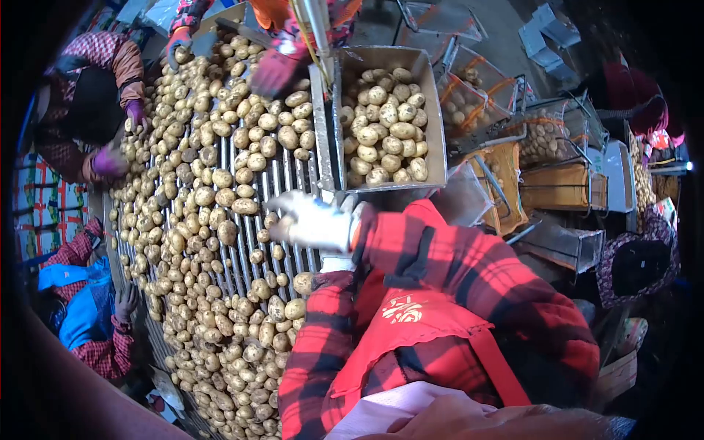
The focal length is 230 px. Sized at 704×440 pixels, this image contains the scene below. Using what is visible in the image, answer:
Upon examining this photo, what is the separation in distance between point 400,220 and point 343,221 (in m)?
0.083

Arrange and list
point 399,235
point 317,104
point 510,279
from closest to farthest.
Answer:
point 510,279
point 399,235
point 317,104

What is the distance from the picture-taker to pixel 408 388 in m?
0.143

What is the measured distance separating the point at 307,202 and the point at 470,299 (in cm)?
27.6

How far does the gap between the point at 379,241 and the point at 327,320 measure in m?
0.183

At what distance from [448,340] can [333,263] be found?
27.1 centimetres

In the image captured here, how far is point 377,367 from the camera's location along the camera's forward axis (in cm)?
22.5

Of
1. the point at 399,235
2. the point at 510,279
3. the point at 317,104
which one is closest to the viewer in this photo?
the point at 510,279

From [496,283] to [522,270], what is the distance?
0.148 feet

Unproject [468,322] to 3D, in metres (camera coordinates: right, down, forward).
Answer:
(0.133, 0.111, 0.218)

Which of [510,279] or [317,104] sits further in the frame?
[317,104]

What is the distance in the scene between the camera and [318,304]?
1.256 feet

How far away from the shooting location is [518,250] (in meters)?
1.118

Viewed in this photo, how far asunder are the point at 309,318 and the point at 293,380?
0.125 m

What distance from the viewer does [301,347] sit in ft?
1.123

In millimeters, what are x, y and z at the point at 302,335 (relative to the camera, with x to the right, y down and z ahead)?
(-90, 193, 361)

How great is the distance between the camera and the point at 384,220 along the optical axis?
1.051 ft

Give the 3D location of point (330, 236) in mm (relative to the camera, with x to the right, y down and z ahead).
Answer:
(-32, 15, 325)

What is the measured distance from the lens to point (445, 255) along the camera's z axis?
300mm

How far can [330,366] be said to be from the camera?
334mm

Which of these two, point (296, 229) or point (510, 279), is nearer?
point (510, 279)

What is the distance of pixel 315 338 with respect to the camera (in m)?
0.350
